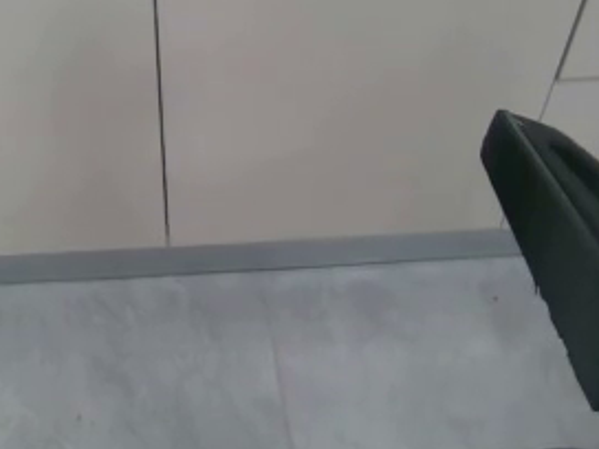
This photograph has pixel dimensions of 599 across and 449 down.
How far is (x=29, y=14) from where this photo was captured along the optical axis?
617mm

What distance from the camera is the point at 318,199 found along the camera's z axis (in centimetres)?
87.0

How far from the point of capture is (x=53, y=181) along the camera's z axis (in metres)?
0.77

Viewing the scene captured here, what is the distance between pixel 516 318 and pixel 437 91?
0.37 meters

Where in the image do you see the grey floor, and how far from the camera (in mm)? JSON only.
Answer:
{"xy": [194, 384], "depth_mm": 884}

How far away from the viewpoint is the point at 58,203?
2.606ft

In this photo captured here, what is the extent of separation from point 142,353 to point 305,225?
26.2 centimetres

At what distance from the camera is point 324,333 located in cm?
95.8

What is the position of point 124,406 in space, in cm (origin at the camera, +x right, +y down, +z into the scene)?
(-21.3, 21.8, 85.2)

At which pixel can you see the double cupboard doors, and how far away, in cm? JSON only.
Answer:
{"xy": [351, 9], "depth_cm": 68.8}

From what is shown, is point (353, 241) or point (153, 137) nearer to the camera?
point (153, 137)

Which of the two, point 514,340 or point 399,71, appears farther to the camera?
point 514,340

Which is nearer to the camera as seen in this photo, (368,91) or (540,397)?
(368,91)

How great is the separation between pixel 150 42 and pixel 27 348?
448mm

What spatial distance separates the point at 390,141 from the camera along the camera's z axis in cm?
82.4

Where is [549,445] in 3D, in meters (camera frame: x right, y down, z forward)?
(0.275, 0.249, 0.891)

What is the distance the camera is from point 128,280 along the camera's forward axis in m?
0.97

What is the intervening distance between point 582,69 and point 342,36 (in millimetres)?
266

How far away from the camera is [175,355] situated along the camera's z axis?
90.9 centimetres
